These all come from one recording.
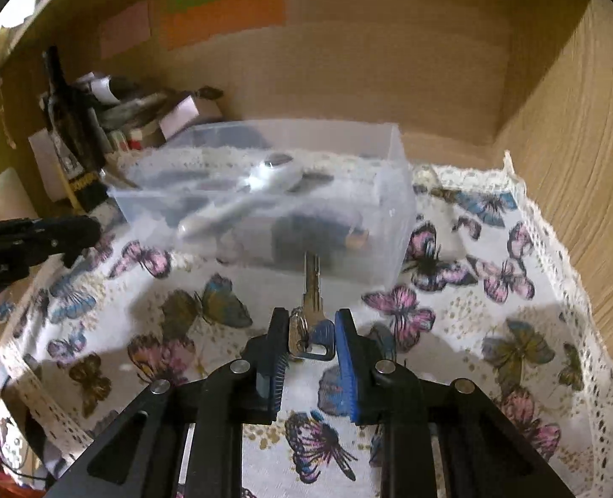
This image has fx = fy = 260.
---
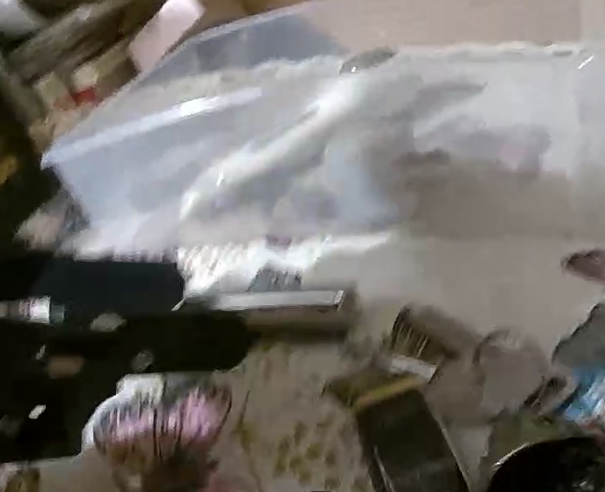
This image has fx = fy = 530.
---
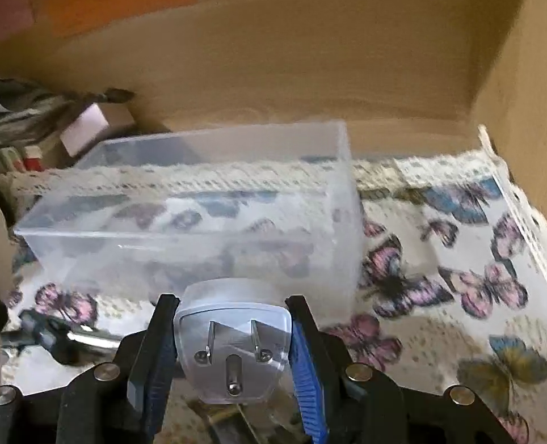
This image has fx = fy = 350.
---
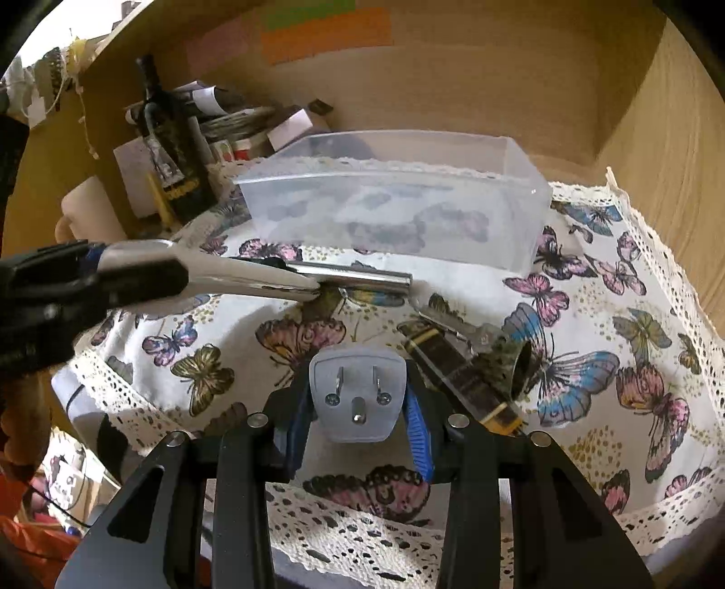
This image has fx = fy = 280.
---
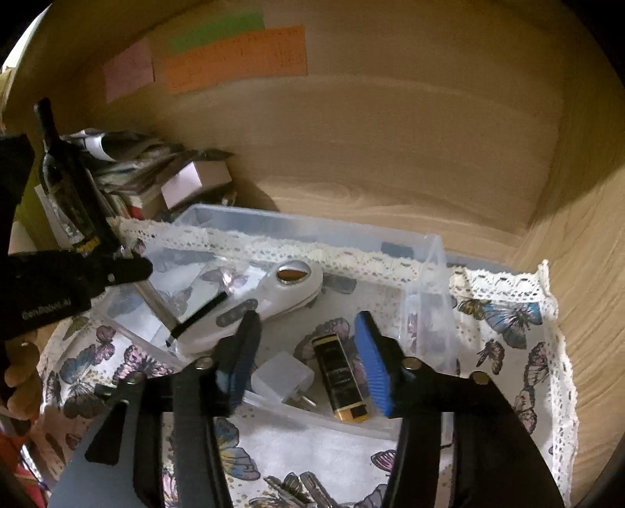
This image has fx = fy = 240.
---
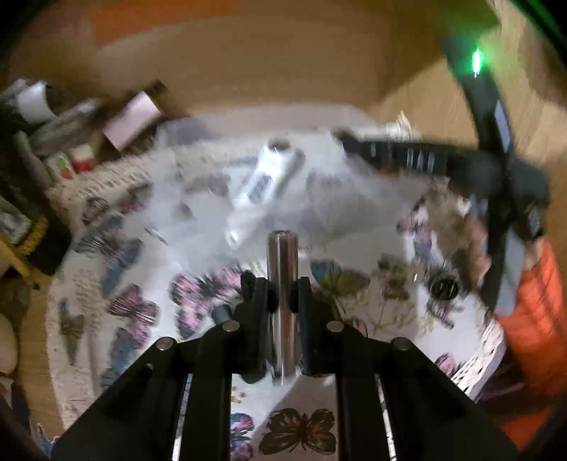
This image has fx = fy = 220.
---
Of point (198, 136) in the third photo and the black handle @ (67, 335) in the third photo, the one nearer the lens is the black handle @ (67, 335) in the third photo.
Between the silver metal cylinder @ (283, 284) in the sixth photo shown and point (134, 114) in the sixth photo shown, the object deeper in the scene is point (134, 114) in the sixth photo shown.
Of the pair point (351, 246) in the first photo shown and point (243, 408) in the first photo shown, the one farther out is point (351, 246) in the first photo shown.
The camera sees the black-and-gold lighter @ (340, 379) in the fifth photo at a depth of 163mm.
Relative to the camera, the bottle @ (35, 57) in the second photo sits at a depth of 374mm.
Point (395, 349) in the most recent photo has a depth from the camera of 60mm.
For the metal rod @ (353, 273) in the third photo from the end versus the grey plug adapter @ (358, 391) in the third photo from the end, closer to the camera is the grey plug adapter.
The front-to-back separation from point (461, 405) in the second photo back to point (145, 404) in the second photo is 48mm.
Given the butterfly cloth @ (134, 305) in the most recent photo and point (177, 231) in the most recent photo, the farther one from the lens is the butterfly cloth @ (134, 305) in the most recent photo.
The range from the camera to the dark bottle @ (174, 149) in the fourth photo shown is 284mm.
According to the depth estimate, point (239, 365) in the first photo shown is 78mm from the camera.
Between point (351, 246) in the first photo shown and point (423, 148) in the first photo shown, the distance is 274mm.
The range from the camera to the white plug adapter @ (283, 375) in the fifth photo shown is 149mm.
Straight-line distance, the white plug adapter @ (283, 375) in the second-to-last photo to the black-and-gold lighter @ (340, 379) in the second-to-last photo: 45mm.
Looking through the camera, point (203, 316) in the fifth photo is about 205mm away.
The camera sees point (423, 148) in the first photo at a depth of 347mm.
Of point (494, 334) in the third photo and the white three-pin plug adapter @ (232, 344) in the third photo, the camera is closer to the white three-pin plug adapter @ (232, 344) in the third photo.
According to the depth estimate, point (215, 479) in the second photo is 150mm from the camera.
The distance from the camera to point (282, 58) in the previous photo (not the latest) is 197mm.
